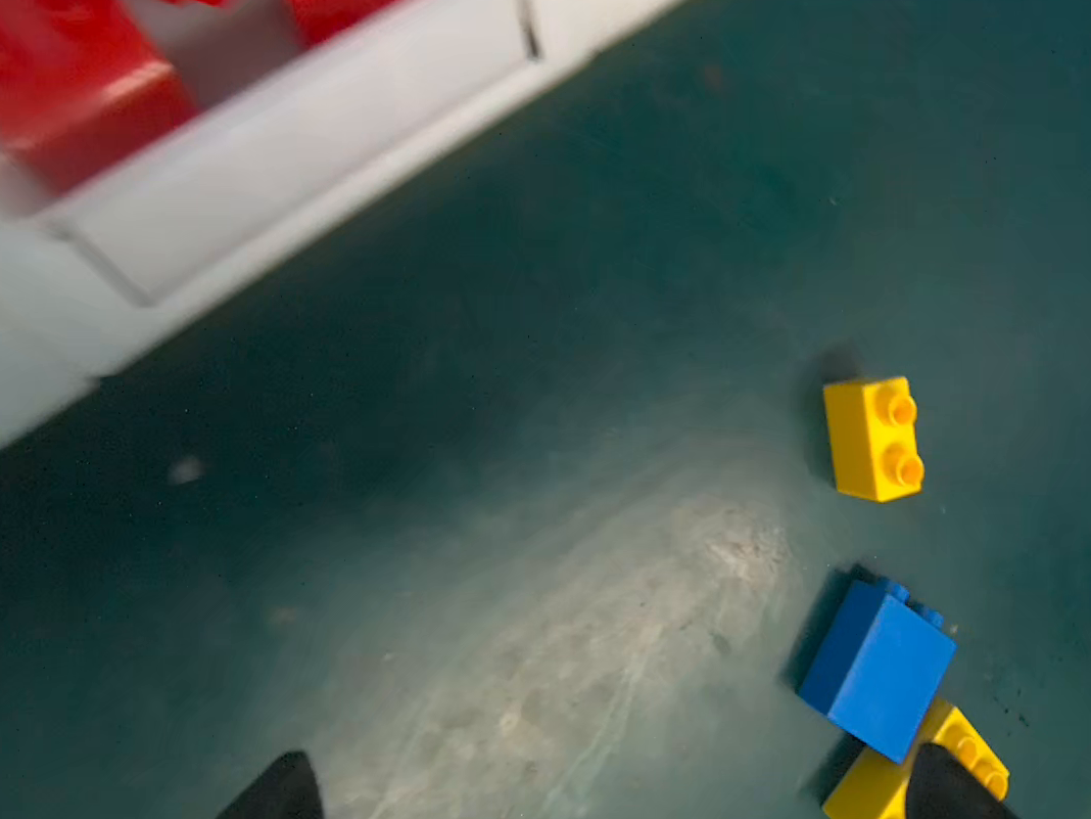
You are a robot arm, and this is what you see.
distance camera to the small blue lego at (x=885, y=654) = 0.200 m
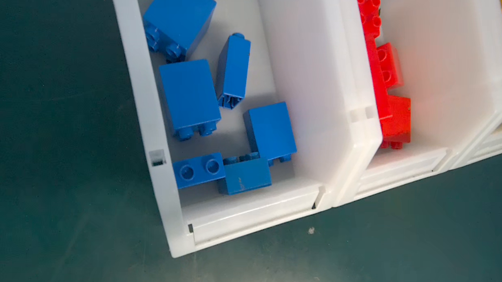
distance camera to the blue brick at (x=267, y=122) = 0.207 m
